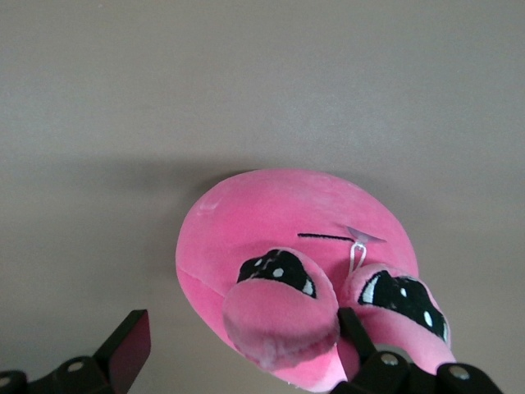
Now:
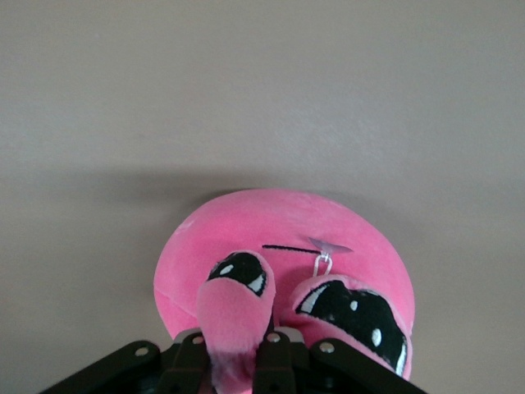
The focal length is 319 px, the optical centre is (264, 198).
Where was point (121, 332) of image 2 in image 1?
[132, 297]
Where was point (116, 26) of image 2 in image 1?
out of view
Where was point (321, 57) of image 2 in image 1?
[323, 25]
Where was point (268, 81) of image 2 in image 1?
[271, 50]
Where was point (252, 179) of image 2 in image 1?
[256, 148]
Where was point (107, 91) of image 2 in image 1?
[112, 62]
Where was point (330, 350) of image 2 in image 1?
on the gripper
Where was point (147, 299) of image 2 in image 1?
[156, 265]
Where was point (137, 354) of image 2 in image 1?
on the gripper
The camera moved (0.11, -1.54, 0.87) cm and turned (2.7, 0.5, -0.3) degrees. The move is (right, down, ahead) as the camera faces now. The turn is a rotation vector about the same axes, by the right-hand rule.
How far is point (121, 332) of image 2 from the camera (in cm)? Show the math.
Same point in image 1: (132, 297)
Lens distortion: small
Corrected for the turn = (132, 297) rotated by (-2.7, -0.5, 0.3) degrees = (126, 313)
Shift in y = 313 − 332 = -19 px
Pixels from centre = 313 − 198 = 115 px
Depth = (focal length × move down − pixels from centre × move ahead) ÷ shift = (319 × (-1.54) − 115 × 0.87) ÷ (-19) = (-491.26 − 100.05) ÷ (-19) = -591.31 ÷ (-19) = 31.1 cm
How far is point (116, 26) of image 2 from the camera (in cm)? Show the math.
Same point in image 1: out of view, so can't triangulate
Estimated depth ≈ 27.7 cm
